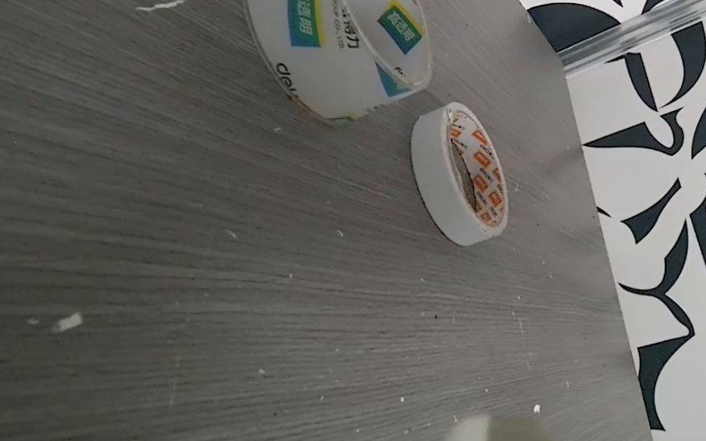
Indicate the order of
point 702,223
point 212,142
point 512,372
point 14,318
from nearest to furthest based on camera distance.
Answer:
point 14,318 < point 212,142 < point 512,372 < point 702,223

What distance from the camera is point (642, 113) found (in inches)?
31.25

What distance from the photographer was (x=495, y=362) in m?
0.368

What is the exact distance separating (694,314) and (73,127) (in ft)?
2.544

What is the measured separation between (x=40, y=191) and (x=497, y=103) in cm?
41.9

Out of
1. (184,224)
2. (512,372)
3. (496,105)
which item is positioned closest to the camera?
(184,224)

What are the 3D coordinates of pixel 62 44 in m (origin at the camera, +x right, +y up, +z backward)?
(-0.085, 0.052, -0.203)

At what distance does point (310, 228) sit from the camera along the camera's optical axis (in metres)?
0.266

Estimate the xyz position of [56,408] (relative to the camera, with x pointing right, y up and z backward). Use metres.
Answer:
(-0.072, -0.045, -0.174)

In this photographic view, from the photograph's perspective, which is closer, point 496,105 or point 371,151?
point 371,151

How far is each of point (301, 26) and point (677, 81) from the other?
0.752 meters

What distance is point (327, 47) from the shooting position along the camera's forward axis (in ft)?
0.839

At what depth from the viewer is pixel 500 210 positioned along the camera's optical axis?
39.2 centimetres

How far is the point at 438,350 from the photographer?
1.040ft

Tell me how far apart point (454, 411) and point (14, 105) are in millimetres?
236

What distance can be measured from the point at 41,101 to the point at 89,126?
13 millimetres

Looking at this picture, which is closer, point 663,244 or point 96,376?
point 96,376

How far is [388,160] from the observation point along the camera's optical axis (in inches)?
13.05

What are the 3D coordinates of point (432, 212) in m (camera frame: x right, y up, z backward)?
(0.053, 0.005, -0.350)

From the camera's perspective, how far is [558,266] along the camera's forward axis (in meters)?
0.533

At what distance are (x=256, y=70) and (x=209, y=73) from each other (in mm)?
27

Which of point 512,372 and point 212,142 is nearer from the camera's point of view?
point 212,142

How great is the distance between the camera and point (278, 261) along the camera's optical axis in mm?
244
